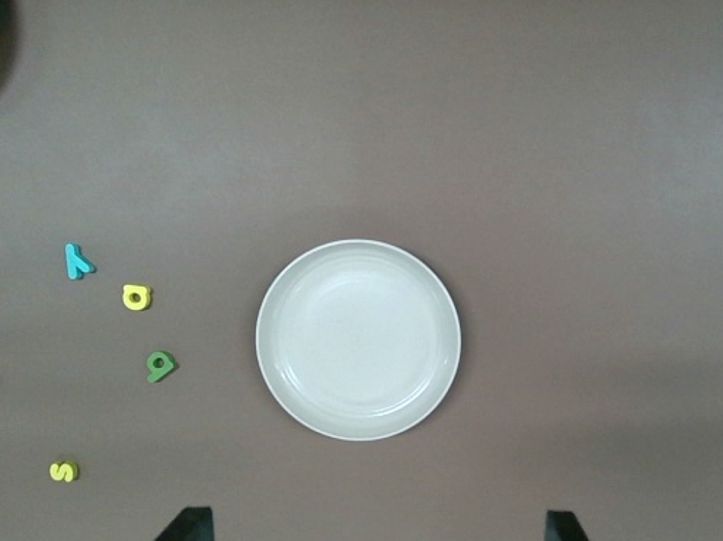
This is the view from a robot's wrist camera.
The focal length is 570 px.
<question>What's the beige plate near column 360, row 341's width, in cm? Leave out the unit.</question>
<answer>20</answer>
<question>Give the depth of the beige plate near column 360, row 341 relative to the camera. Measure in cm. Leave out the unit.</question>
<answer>57</answer>
